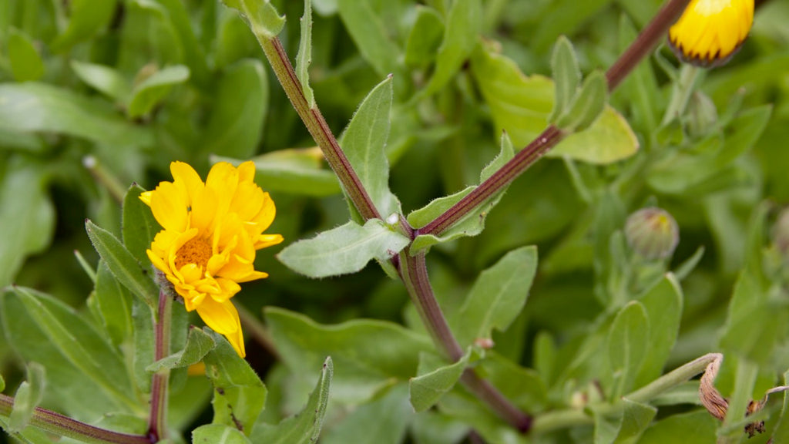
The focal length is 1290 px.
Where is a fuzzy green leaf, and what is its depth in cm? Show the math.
Location: (343, 249)
Opposite edges: (282, 261), (404, 236)
Span in pixels = √((404 − 282)² + (261 − 236)²) = 125 px
Physical span ≈ 3.1 cm
Depth = focal length × physical span ÷ span in pixels = 1290 × 3.1 ÷ 125 = 32.0 cm
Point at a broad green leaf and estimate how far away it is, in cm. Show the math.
Location: (349, 351)
Opposite edges: (271, 336), (417, 364)
Span in pixels = √((417 − 271)² + (364 − 336)²) = 149 px
Physical span ≈ 5.0 cm
Depth = focal length × physical span ÷ span in pixels = 1290 × 5.0 ÷ 149 = 43.3 cm
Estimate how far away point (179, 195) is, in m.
0.336
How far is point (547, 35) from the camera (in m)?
0.515
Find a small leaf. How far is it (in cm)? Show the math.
Location: (372, 147)
Opposite edges: (372, 89), (384, 216)
Span in pixels = √((384 − 372)² + (216 − 89)²) = 128 px
Physical span ≈ 3.5 cm
Depth = focal length × physical span ÷ span in pixels = 1290 × 3.5 ÷ 128 = 35.3 cm
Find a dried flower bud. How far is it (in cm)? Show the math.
Location: (652, 233)
Opposite edges: (627, 218), (676, 247)
Span in pixels = √((676 − 627)² + (247 − 218)²) = 57 px
Physical span ≈ 1.8 cm
Depth = focal length × physical span ÷ span in pixels = 1290 × 1.8 ÷ 57 = 40.7 cm
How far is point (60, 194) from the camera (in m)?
0.535
